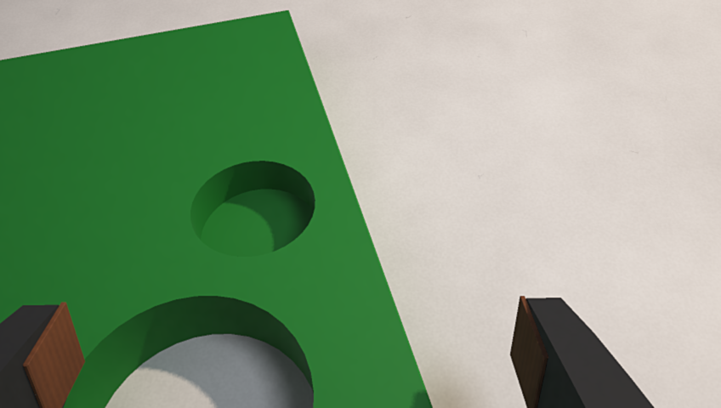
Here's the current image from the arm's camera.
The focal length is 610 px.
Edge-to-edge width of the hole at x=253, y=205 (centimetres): 3 centimeters
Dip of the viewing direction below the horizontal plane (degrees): 50°
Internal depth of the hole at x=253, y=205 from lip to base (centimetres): 1 centimeter
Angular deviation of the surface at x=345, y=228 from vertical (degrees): 90°
